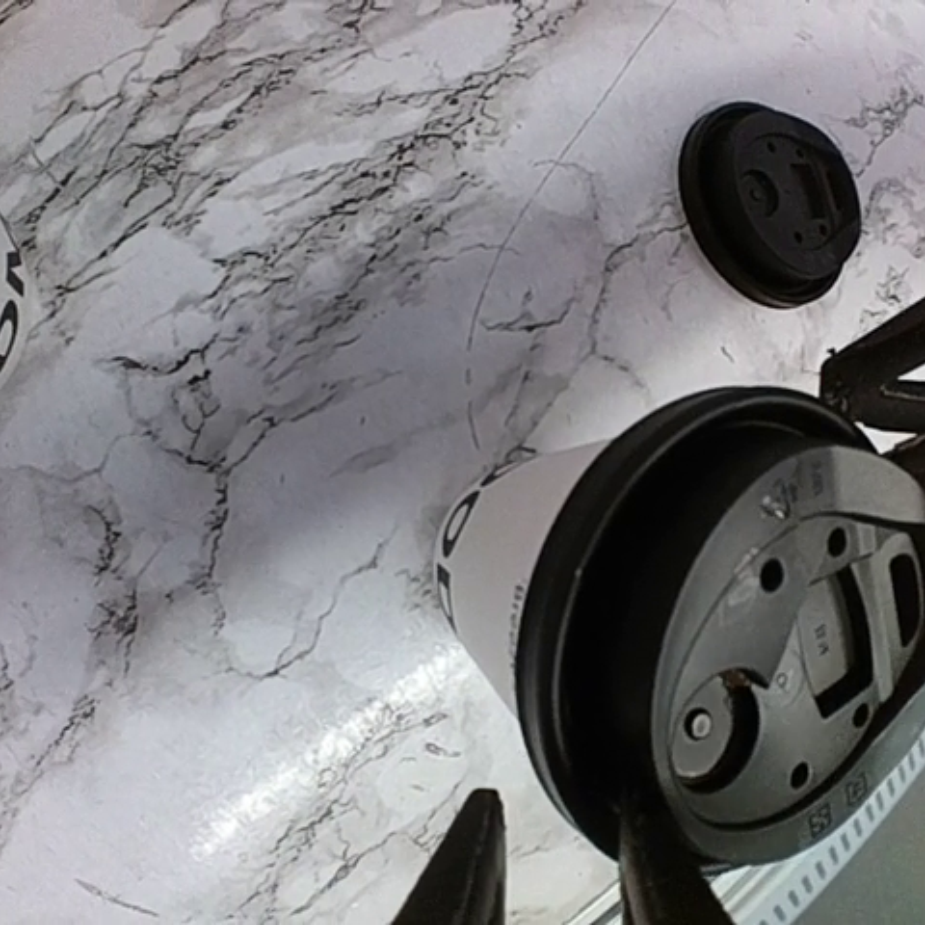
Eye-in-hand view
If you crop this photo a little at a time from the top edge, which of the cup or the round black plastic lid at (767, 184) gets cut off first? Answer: the round black plastic lid
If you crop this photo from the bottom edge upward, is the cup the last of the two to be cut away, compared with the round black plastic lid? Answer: no
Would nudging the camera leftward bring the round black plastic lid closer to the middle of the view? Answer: no
